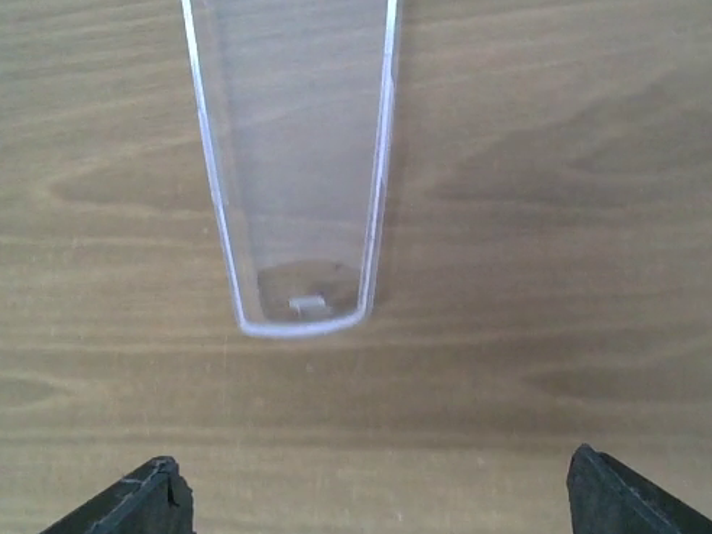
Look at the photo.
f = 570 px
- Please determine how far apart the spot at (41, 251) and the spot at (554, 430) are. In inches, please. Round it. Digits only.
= 7
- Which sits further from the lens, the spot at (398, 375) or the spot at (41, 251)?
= spot at (41, 251)
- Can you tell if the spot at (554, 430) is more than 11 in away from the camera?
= no
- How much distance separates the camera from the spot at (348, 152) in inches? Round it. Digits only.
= 7
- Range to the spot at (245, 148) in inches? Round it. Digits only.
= 8
